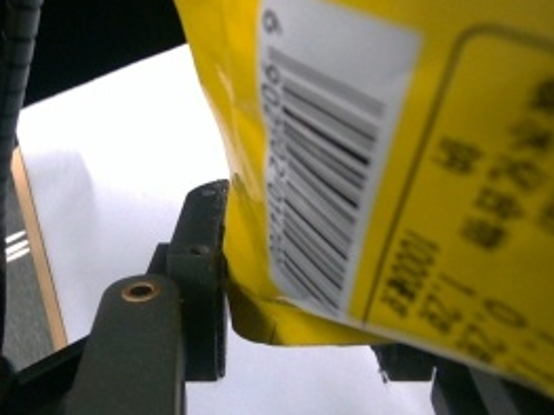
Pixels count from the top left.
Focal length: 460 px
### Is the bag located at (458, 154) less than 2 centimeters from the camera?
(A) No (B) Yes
A

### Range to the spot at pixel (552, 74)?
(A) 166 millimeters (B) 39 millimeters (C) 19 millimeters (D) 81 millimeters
B

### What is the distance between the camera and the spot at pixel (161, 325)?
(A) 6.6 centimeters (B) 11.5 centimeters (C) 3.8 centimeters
A

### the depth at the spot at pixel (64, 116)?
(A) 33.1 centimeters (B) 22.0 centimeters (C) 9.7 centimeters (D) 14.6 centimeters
A

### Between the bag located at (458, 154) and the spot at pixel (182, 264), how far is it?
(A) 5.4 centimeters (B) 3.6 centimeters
A

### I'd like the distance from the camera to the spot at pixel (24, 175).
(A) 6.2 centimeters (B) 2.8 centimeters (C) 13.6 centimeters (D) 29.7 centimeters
D

